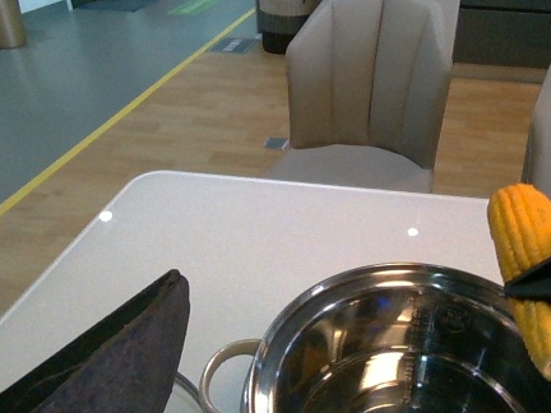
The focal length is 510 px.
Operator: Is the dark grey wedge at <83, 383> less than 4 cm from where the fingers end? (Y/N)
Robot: N
